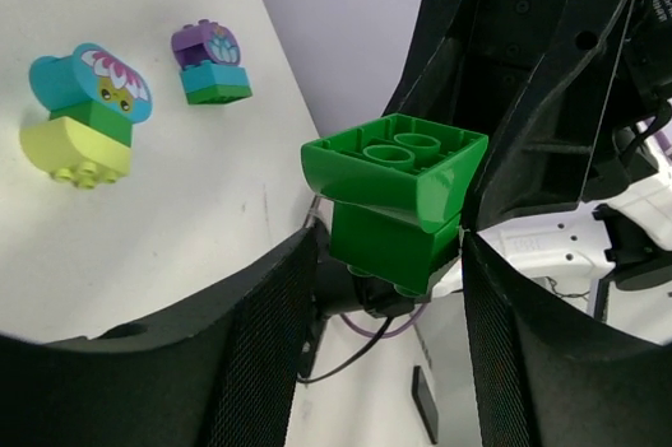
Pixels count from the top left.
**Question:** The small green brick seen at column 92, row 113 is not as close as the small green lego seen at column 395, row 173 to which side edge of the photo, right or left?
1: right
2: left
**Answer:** 1

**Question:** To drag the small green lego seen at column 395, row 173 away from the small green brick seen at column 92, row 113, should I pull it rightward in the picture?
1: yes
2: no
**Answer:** 1

